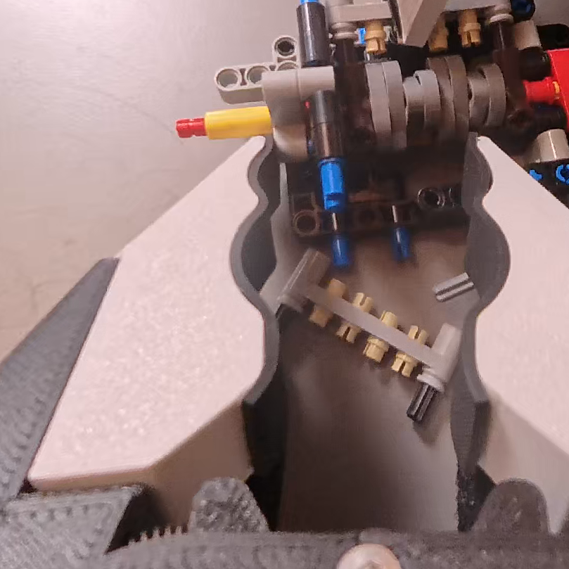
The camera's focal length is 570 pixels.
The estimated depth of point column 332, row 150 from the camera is 120 mm.
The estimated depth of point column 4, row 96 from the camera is 170 mm.
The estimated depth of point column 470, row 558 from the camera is 54 mm.
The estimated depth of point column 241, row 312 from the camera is 86 mm.
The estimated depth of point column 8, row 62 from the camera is 172 mm.
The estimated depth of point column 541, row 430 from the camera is 66 mm.
